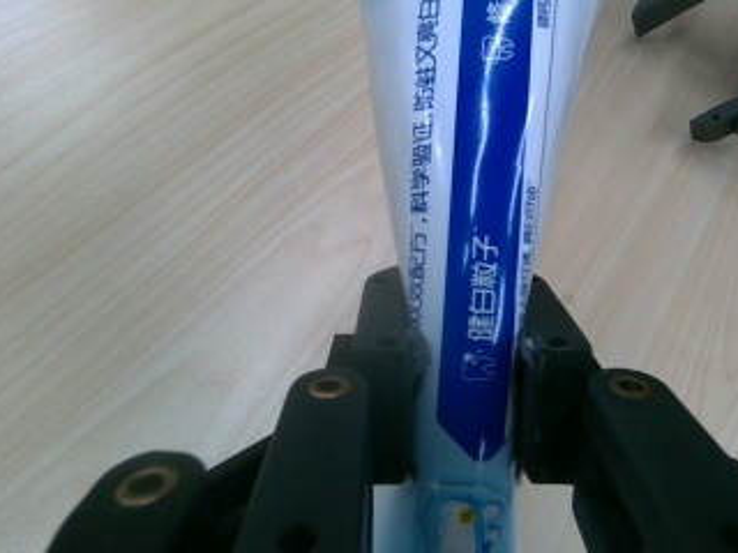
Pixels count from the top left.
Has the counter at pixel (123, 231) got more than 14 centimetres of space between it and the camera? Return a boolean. True
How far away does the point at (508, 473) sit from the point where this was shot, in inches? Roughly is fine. Approximately 3 inches.
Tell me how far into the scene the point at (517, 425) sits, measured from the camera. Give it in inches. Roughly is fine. Approximately 3 inches.
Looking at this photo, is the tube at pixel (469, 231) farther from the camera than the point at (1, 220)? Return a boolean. False
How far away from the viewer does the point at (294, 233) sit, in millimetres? Approximately 220 millimetres.
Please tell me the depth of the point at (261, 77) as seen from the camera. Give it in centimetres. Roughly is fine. Approximately 25 centimetres.
